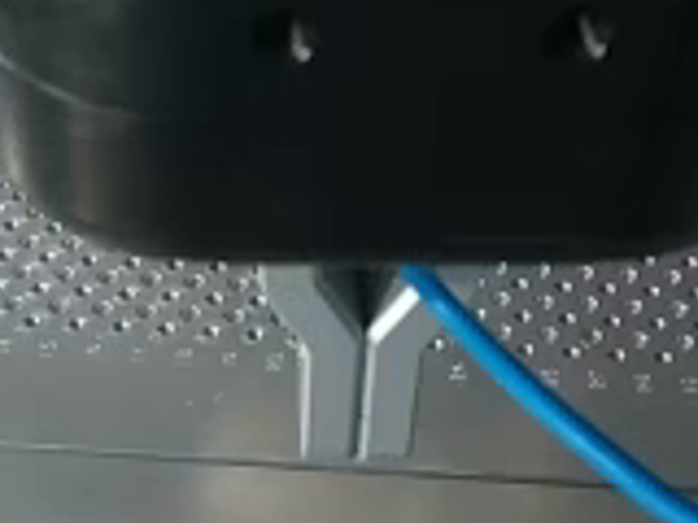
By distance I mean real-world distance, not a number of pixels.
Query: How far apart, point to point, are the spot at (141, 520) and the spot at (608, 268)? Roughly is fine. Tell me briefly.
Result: Best guess: 254 mm.
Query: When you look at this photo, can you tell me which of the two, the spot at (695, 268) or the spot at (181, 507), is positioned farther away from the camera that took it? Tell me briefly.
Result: The spot at (695, 268).
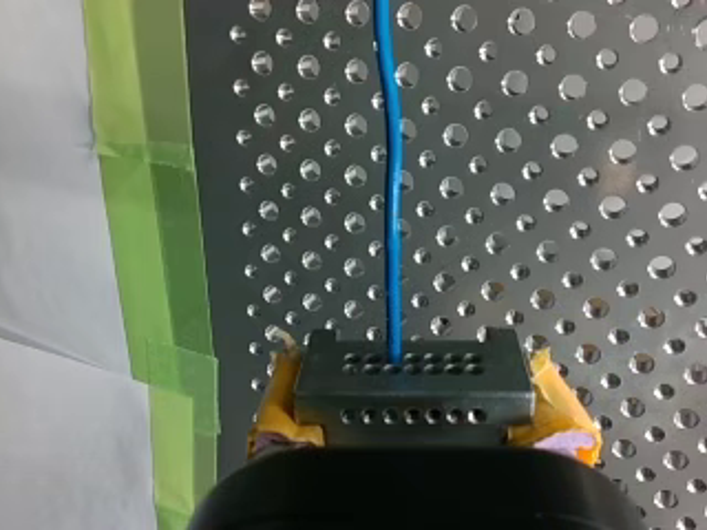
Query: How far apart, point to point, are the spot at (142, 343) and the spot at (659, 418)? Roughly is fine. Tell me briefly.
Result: Best guess: 247 mm.
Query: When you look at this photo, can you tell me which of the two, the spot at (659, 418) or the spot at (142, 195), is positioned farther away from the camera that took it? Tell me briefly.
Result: The spot at (142, 195).
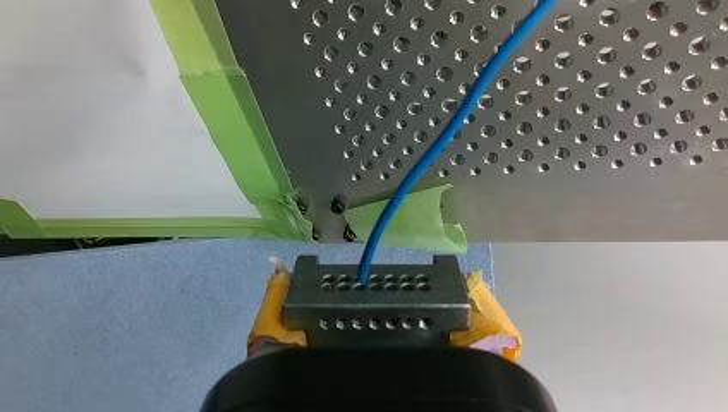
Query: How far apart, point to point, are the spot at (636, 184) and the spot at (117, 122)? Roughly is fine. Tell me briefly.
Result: Best guess: 347 mm.
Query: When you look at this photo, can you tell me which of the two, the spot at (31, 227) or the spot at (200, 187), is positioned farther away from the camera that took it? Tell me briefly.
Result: The spot at (31, 227).
